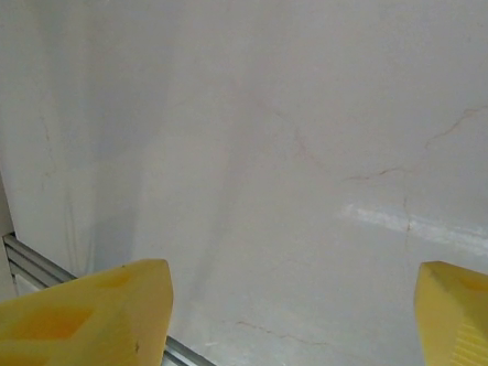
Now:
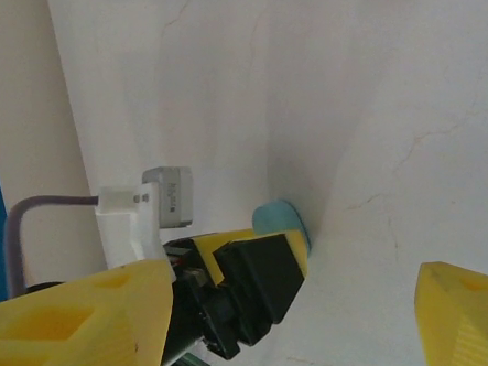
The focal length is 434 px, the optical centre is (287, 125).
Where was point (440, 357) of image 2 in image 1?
on the gripper
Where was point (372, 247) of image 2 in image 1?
[375, 225]
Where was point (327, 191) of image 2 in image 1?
[325, 153]
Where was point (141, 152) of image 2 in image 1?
[61, 68]
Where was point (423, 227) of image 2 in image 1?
[450, 213]
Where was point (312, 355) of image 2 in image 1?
[270, 323]
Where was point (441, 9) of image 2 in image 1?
out of view
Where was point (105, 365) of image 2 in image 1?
on the gripper
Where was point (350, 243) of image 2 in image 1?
[346, 216]
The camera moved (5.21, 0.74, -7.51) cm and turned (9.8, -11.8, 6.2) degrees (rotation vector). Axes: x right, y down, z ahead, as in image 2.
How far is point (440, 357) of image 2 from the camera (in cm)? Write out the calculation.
Same point in image 1: it moves with the camera, so can't triangulate
Estimated depth ≈ 8.0 cm
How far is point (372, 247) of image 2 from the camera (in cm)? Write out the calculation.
Same point in image 1: (375, 225)
Lens distortion: small
Corrected for the turn = (375, 225) rotated by (-9.8, 11.8, -6.2) degrees = (498, 301)
Shift in x = 498 - 372 = 126 px
Pixels from centre = 498 - 287 = 211 px
Depth = (focal length · move right - pixels from centre · move ahead) / shift = (434 · 5.21 - 211 · (-7.51)) / 126 = (2261.14 - (-1584.61)) / 126 = 3845.75 / 126 = 30.5 cm
